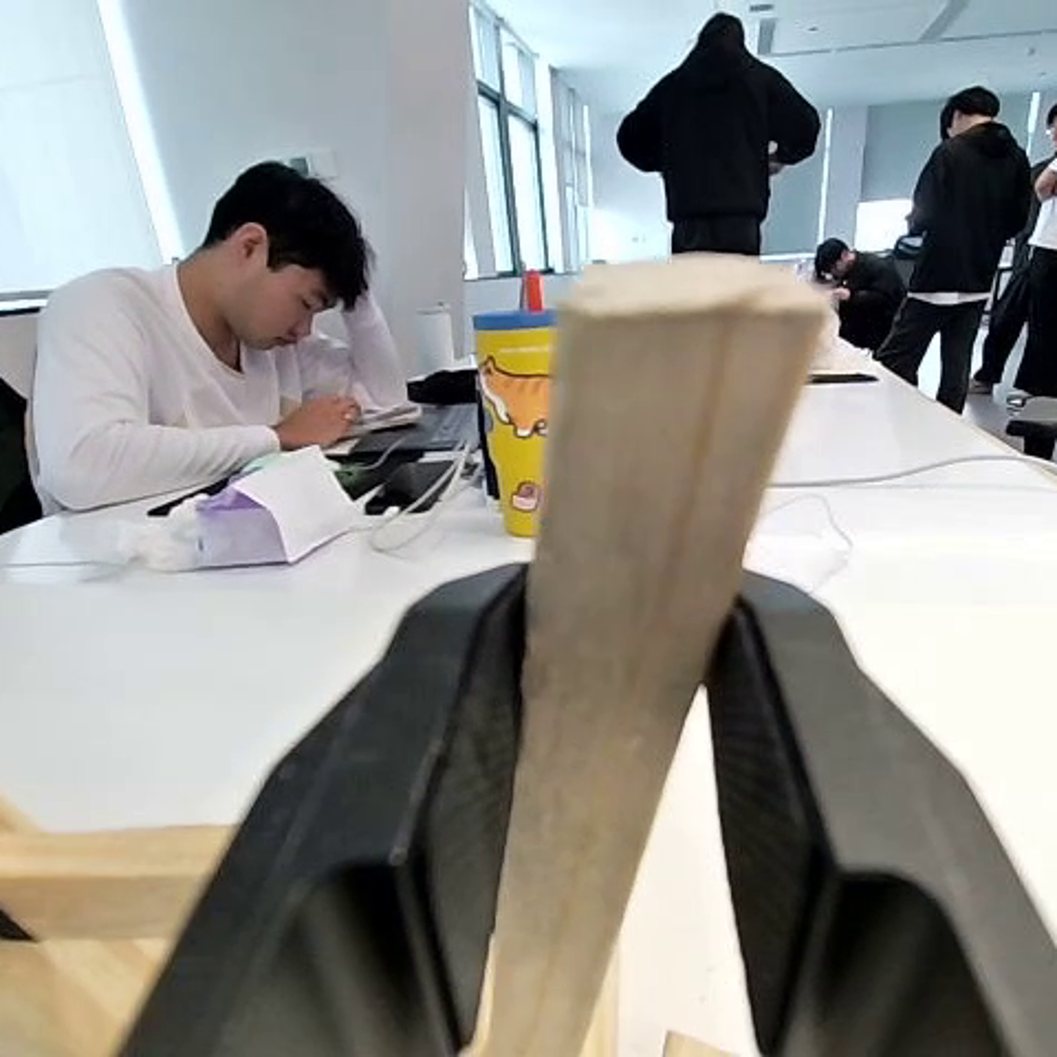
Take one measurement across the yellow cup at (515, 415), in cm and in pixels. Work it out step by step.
True size ≈ 17.6 cm
Endpoints: (515, 313), (515, 534)
Size in the image = 534 - 313 = 221 px
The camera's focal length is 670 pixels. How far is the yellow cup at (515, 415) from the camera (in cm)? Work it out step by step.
Distance = focal length · true size / size in the image = 670 · 17.6 / 221 = 53.4 cm
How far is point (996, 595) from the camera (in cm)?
41.0
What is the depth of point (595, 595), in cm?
7.8
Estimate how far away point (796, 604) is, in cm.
7.6
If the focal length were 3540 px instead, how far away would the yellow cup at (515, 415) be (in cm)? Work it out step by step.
Distance = focal length · true size / size in the image = 3540 · 17.6 / 221 = 281.9 cm
